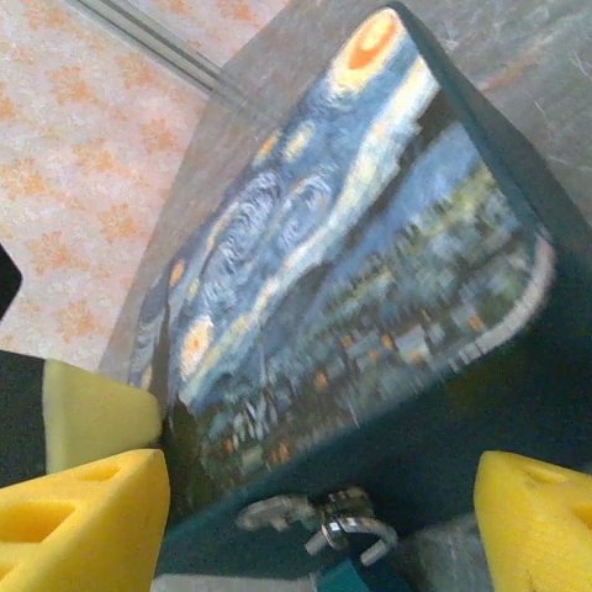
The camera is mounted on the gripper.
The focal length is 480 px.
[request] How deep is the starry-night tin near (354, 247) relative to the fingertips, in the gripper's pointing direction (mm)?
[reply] about 36 mm
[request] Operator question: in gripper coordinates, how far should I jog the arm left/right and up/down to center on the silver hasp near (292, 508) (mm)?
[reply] left 7 mm / down 23 mm
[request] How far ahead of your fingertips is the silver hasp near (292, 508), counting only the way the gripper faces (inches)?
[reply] about 0.4 in
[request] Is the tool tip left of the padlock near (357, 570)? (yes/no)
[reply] yes
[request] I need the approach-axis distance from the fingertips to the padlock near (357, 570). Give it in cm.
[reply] about 2.3 cm
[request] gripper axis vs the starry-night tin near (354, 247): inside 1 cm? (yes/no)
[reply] no
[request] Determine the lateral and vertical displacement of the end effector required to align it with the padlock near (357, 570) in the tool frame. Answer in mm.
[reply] right 10 mm / down 64 mm
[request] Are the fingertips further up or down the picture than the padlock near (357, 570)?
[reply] up
